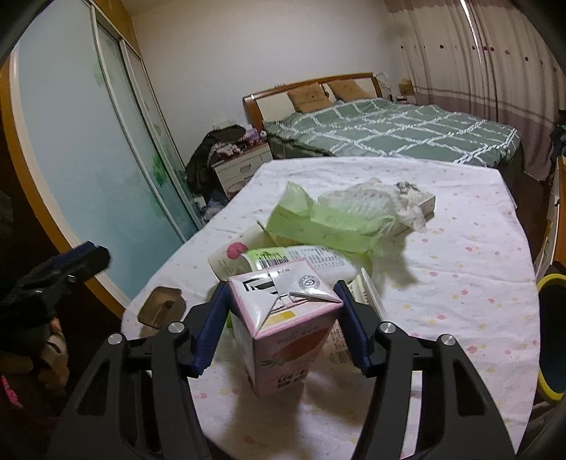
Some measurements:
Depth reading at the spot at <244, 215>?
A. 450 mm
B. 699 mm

A. 450 mm

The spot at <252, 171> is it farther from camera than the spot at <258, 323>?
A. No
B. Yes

B. Yes

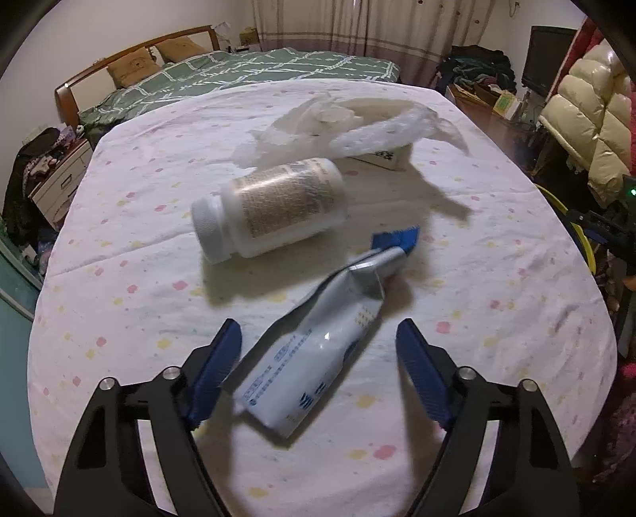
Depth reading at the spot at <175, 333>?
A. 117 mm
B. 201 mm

A. 117 mm

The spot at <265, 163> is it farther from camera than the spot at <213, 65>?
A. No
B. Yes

A. No

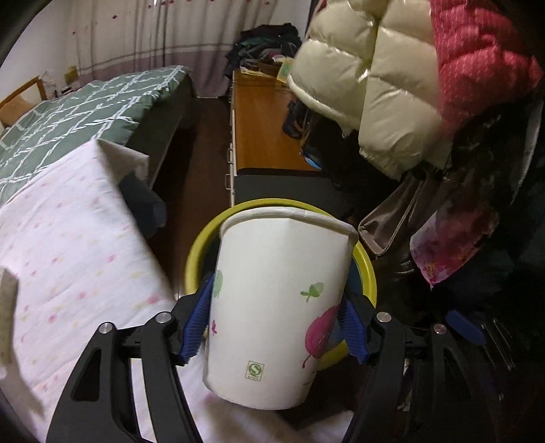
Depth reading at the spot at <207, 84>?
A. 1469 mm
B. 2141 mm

B. 2141 mm

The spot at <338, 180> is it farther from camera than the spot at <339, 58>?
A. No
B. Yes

B. Yes

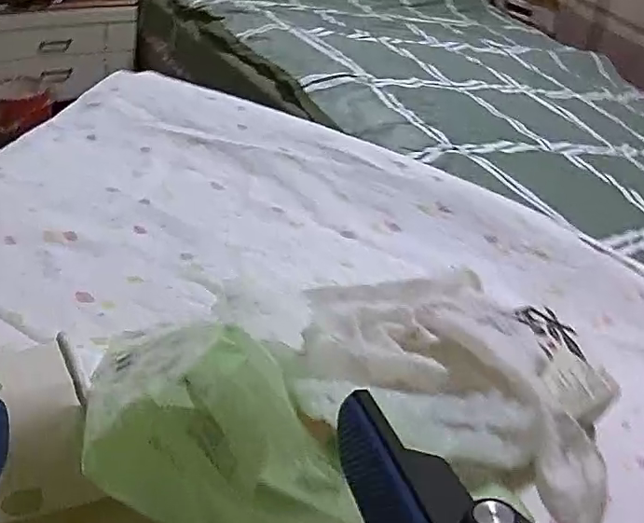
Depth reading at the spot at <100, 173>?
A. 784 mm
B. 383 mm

B. 383 mm

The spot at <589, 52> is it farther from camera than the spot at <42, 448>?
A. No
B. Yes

B. Yes

